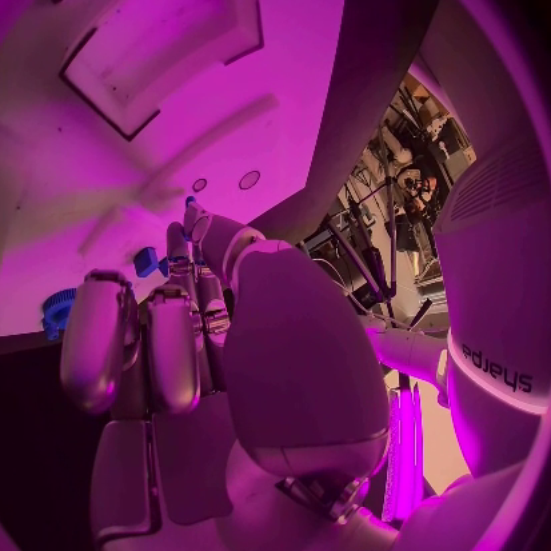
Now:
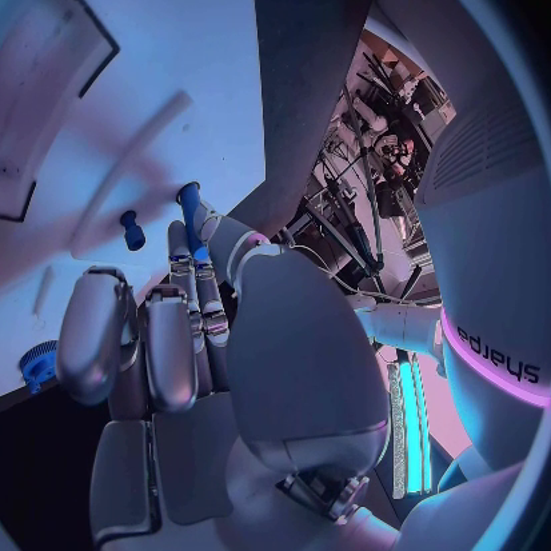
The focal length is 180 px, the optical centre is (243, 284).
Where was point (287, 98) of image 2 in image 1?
[338, 120]
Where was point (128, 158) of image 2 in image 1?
[216, 131]
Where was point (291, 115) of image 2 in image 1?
[337, 135]
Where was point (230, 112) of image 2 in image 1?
[296, 121]
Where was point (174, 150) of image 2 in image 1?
[250, 138]
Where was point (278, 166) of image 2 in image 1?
[316, 177]
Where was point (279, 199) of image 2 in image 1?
[309, 209]
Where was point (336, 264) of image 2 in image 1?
[352, 284]
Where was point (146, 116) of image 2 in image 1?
[240, 102]
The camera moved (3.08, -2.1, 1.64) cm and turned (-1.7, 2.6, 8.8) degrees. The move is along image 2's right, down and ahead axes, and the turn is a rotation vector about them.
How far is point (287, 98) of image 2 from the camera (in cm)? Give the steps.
Same point in image 1: (338, 120)
Lens distortion: too large to triangulate
Depth ≈ 12.6 cm
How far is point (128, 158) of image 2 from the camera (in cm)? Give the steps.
Same point in image 1: (216, 131)
Lens distortion: too large to triangulate
Depth ≈ 8.0 cm
